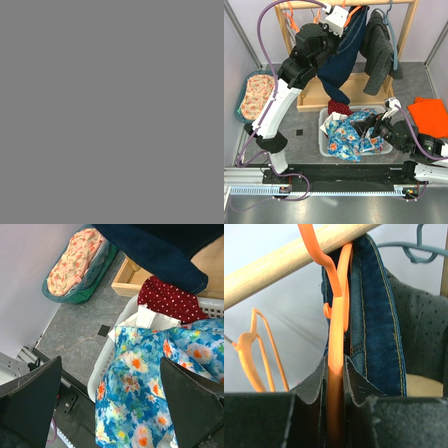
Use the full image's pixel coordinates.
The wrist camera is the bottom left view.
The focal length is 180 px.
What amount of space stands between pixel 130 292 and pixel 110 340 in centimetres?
20.7

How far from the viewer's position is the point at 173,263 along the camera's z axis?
0.929 ft

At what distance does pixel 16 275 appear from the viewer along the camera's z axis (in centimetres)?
69.1

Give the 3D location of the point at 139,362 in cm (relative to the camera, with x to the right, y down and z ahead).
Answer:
(4.6, 4.3, 30.5)

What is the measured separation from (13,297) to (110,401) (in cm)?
62.3

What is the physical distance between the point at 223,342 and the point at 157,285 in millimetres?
166

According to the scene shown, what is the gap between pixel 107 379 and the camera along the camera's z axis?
0.313 metres

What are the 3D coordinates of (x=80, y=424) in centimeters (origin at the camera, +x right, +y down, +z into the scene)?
(-8.6, 23.6, 48.6)

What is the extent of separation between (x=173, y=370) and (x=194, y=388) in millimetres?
30

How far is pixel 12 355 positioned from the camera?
769 millimetres

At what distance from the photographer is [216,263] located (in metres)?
0.466

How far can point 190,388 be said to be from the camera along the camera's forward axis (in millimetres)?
91

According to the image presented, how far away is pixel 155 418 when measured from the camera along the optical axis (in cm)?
29.2

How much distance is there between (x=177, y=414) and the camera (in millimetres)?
110

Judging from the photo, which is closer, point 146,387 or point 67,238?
point 146,387

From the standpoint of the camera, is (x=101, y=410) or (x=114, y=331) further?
(x=114, y=331)

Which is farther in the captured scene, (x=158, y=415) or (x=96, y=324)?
(x=96, y=324)
